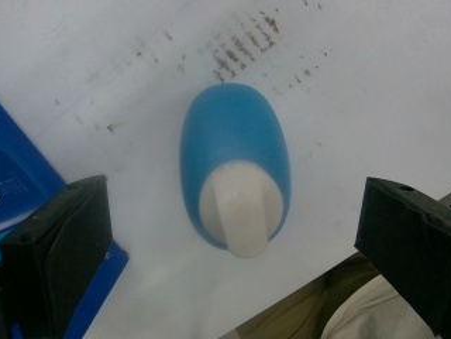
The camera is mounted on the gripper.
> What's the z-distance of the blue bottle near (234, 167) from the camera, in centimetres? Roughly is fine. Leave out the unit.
12
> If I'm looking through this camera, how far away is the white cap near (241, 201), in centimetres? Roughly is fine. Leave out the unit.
11
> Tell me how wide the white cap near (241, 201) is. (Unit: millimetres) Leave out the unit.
33
